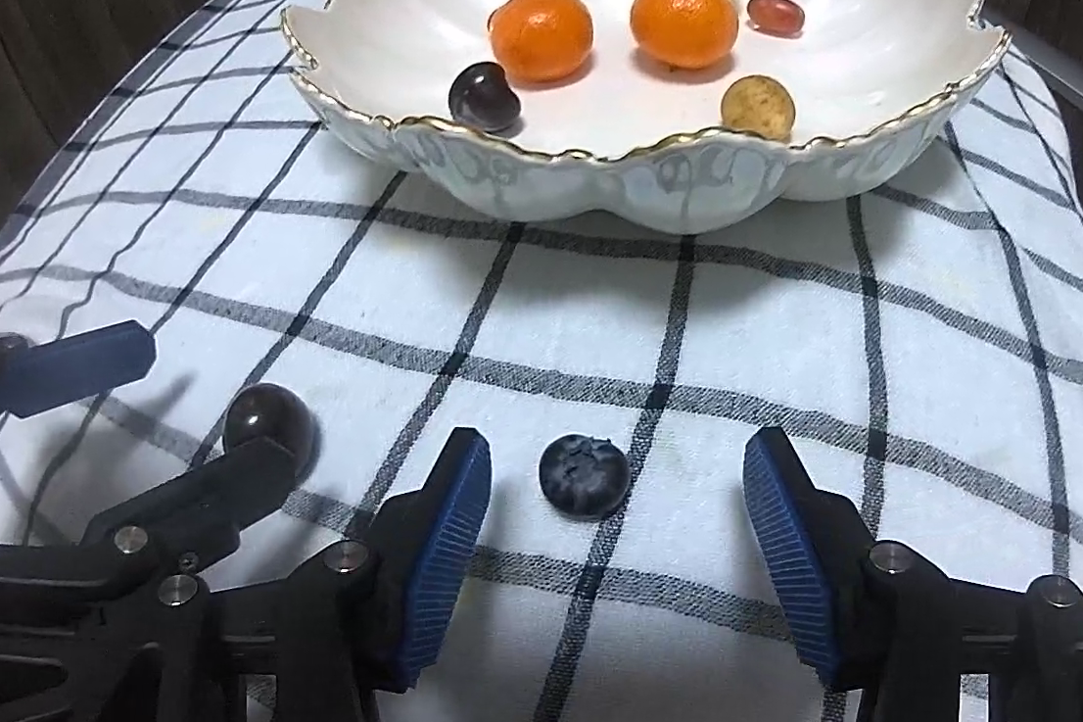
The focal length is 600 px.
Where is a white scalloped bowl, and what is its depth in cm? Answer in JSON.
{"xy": [686, 190], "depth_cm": 14.0}
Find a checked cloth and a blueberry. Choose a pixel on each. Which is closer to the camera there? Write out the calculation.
Checked cloth: at (951, 347), depth ≈ 16.2 cm
Blueberry: at (583, 474), depth ≈ 13.4 cm
Depths: 13.4 < 16.2
Closer: blueberry
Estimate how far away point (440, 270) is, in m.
0.194
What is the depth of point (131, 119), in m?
0.275
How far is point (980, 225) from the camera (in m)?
0.190
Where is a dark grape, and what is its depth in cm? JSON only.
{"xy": [270, 420], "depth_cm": 13.5}
